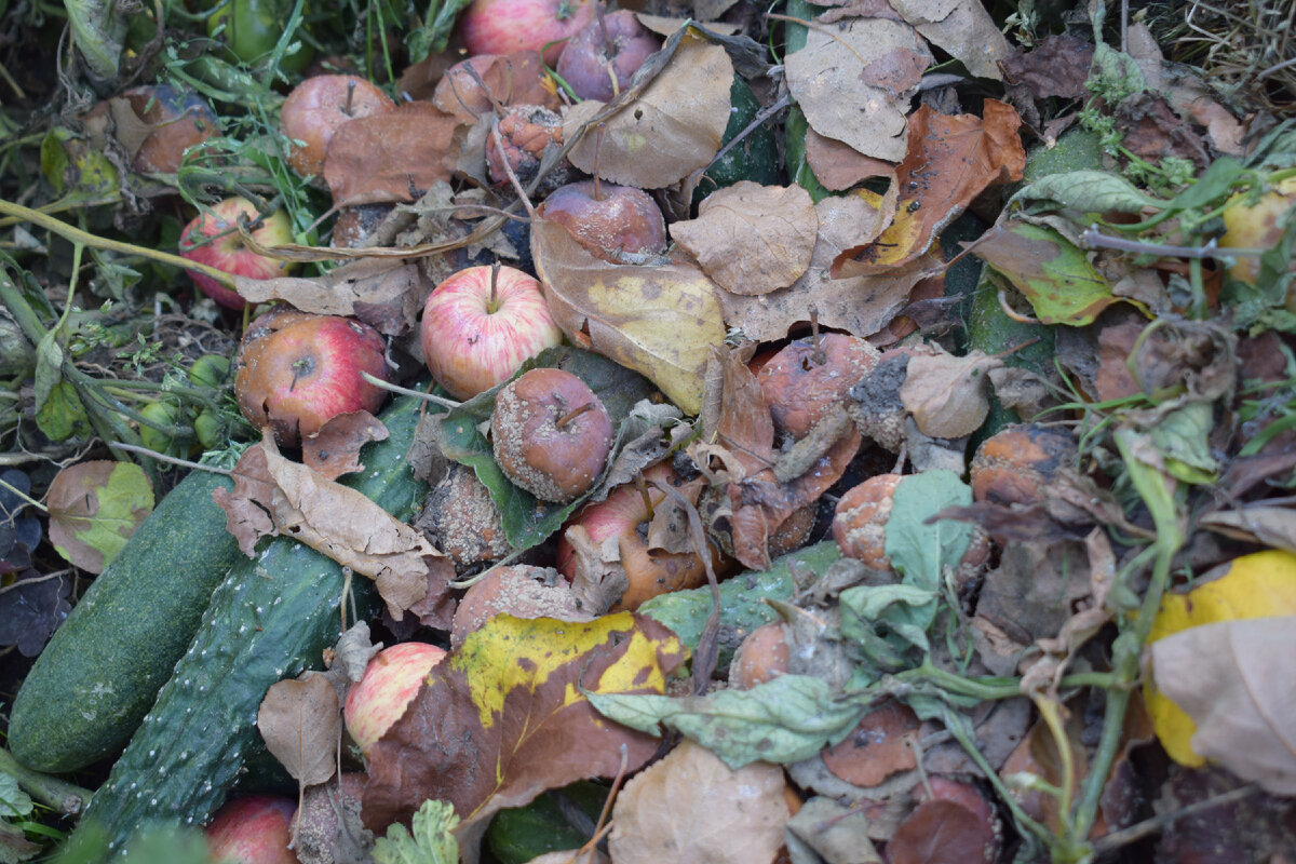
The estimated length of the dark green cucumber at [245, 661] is 21 cm.
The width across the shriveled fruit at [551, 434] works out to 5 cm.
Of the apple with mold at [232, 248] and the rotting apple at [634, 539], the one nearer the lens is the rotting apple.
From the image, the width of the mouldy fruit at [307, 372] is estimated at 7 cm.
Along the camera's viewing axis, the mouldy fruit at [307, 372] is 43 cm out.
